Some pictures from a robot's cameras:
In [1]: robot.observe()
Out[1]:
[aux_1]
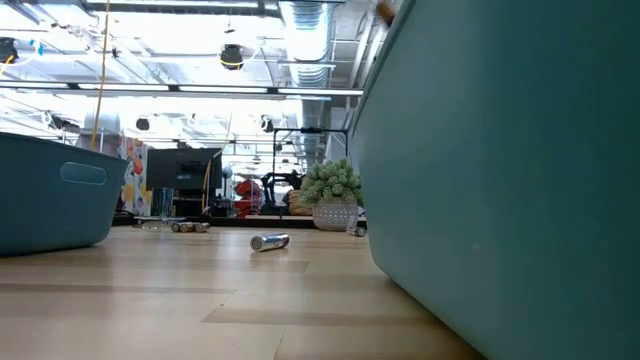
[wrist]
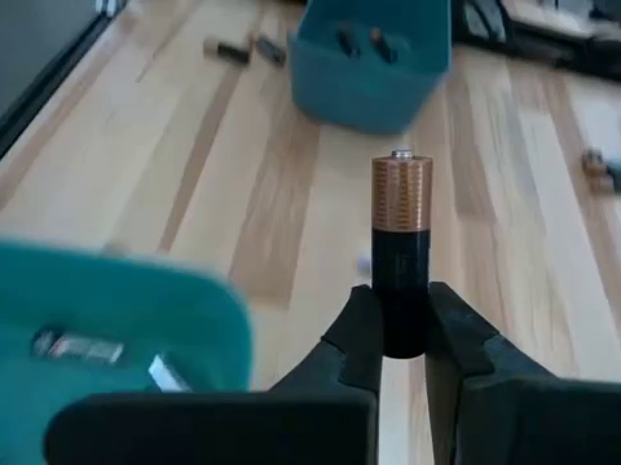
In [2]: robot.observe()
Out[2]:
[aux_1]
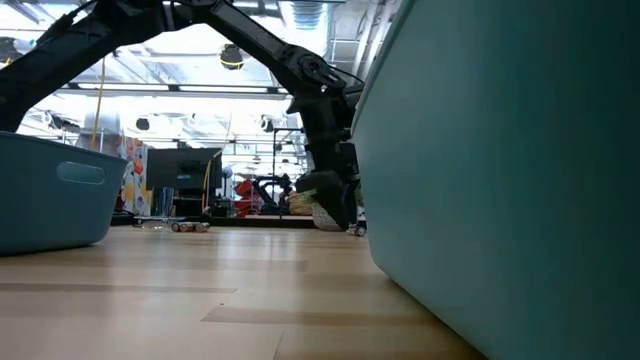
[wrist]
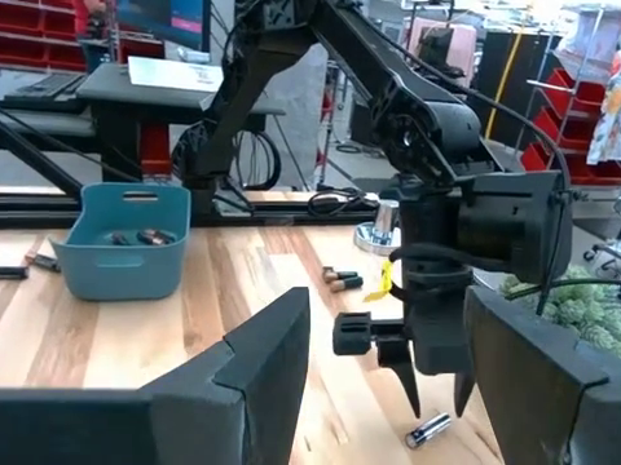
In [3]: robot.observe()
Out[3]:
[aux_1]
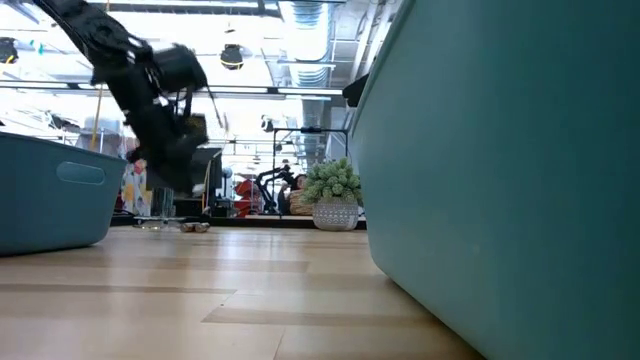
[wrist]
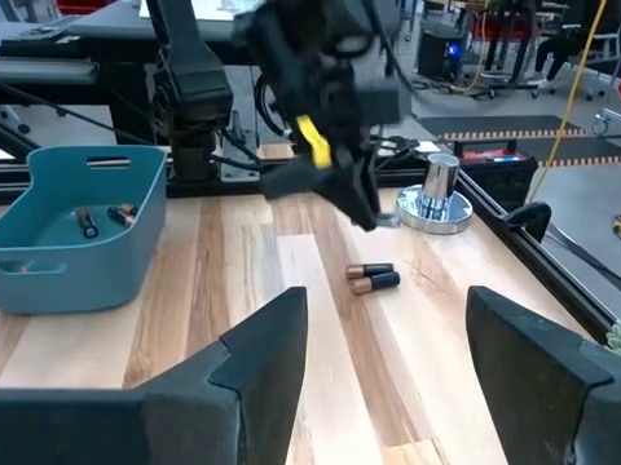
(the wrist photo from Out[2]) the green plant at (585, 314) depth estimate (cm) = 36.8
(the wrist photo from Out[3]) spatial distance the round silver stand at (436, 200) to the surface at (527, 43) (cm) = 462.9
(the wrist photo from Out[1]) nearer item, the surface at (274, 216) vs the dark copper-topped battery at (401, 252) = dark copper-topped battery at (401, 252)
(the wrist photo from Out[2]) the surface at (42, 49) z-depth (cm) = 464.5
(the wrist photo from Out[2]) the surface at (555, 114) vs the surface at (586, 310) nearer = surface at (586, 310)
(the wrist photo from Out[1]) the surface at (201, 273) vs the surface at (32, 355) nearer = surface at (201, 273)
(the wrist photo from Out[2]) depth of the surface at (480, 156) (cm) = 33.9
